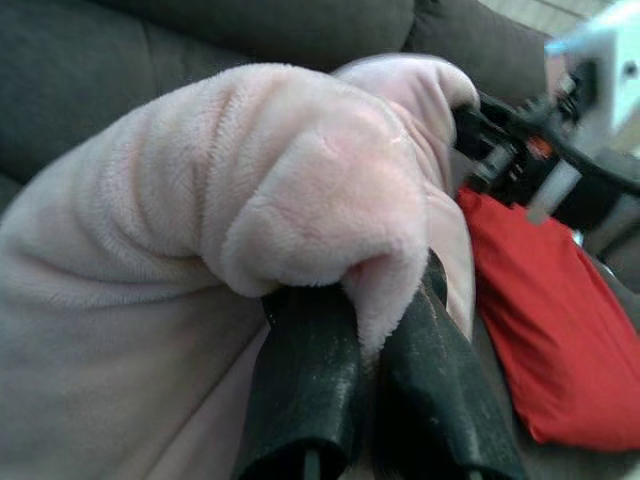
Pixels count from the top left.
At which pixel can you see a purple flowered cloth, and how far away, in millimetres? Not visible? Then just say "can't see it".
can't see it
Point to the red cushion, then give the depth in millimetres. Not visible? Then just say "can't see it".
(535, 339), 681 millimeters
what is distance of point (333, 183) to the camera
60 millimeters from the camera.
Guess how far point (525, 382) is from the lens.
It's 650 millimeters away.
